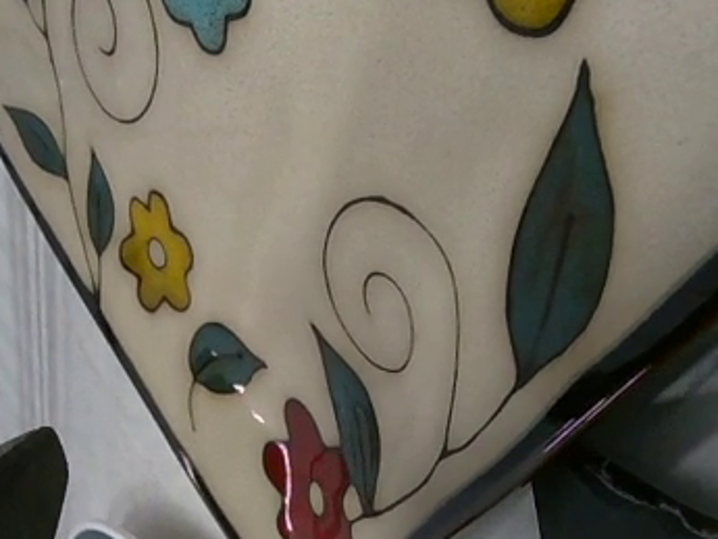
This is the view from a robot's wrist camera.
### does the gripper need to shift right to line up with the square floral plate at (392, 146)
Yes.

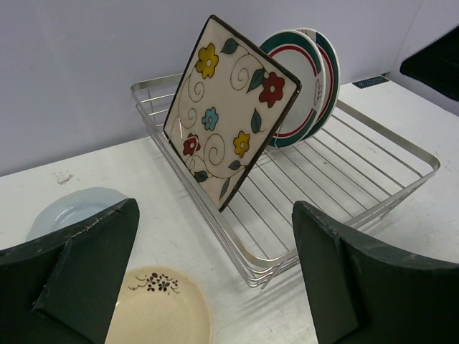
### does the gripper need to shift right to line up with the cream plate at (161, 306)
No.

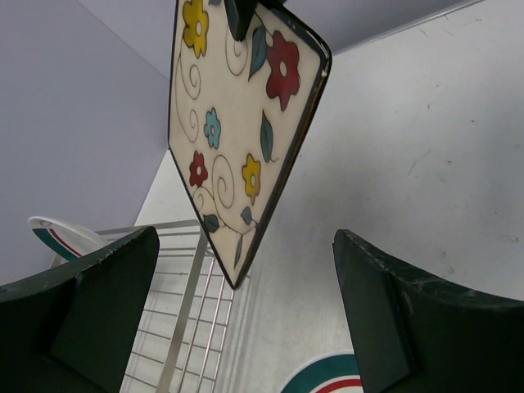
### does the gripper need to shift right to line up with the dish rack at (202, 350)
No.

